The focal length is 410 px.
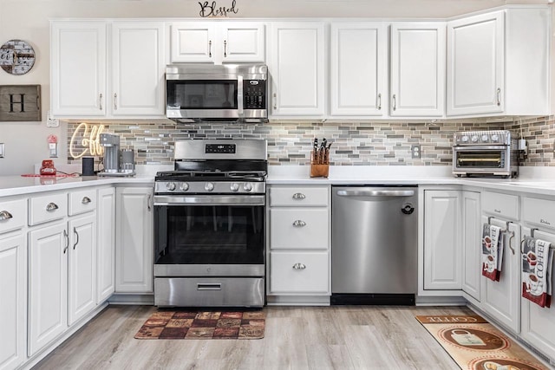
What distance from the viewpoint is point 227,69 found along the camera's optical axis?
310 centimetres

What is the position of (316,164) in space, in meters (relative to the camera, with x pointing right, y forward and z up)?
(0.31, 3.19, 0.16)

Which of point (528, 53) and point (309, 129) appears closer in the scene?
point (528, 53)

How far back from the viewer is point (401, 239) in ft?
9.57

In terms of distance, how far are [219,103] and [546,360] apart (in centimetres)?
256

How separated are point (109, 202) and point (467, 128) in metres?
2.91

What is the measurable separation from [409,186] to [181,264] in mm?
1686

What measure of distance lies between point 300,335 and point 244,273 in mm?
613

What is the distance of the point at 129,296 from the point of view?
300cm

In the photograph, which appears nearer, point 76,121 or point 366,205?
point 366,205

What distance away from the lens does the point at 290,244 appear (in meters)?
2.93

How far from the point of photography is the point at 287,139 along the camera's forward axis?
352cm

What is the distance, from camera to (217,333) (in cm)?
245

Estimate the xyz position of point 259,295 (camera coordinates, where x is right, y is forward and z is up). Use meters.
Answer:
(-0.12, 2.84, -0.76)

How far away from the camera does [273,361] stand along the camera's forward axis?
6.90ft

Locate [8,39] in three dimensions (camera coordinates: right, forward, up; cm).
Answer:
(-230, 353, 125)

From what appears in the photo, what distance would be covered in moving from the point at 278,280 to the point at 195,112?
4.56 feet

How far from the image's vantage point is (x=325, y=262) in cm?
293

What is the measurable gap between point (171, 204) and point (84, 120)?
128cm

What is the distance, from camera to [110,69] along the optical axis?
3.22 m
